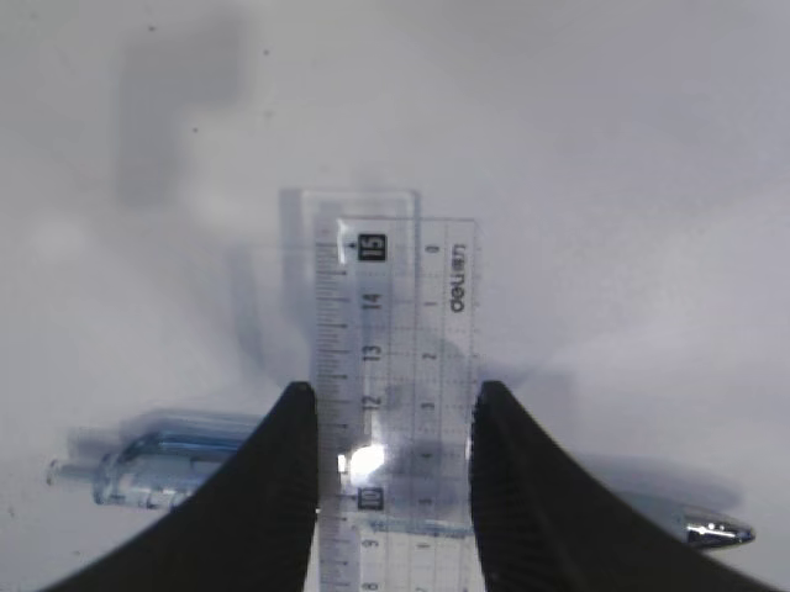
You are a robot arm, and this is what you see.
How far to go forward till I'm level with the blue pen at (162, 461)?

Roughly 0.8 cm

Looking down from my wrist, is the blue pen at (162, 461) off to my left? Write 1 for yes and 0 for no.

1

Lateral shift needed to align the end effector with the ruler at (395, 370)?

Right 0.1 cm

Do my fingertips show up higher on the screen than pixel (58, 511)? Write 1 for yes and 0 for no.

1

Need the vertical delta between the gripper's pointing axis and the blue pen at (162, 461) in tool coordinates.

Down 2.2 cm

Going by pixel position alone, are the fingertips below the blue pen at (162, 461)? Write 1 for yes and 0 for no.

0

